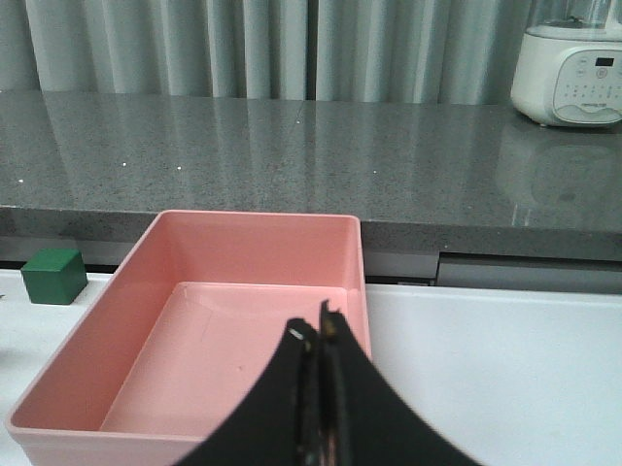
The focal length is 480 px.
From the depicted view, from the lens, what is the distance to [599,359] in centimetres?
51.0

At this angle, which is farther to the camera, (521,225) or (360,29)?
(360,29)

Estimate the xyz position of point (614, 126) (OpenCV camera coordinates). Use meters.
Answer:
(0.614, -0.190, 0.966)

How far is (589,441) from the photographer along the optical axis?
16.53 inches

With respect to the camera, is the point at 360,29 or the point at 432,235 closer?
the point at 432,235

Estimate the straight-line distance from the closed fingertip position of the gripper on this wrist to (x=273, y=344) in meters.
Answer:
0.41

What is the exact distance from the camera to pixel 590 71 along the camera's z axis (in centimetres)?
86.3

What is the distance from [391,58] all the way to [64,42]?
0.78m

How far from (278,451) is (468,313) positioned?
1.822ft

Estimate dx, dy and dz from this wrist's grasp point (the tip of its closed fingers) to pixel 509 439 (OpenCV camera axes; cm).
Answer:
(17.3, 15.8, 30.5)

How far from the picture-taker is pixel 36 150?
0.79 meters

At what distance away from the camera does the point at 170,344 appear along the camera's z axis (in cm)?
51.4

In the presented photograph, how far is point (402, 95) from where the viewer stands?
1.16 metres

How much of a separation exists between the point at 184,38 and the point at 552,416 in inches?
41.20

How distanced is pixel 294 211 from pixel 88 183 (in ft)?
0.98

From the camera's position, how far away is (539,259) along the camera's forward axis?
0.62 metres

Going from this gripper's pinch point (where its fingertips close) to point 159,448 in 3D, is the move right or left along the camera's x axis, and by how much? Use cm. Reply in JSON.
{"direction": "left", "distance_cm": 9.5}

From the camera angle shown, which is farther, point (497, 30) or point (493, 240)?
point (497, 30)

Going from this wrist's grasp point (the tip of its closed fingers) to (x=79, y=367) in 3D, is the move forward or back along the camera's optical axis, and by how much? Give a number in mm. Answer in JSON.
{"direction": "forward", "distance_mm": 269}

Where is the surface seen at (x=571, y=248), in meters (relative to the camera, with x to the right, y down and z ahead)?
(0.320, 0.032, 0.586)

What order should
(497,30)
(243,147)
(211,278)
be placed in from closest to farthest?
(211,278) → (243,147) → (497,30)

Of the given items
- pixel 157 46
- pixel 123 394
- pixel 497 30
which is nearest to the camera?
pixel 123 394

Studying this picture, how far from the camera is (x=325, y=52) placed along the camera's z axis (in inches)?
43.58

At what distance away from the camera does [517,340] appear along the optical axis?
53.5cm

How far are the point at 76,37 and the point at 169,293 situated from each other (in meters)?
0.87

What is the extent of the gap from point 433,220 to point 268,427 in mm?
542

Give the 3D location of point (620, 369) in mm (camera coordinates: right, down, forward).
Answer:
(322, 152, 497)
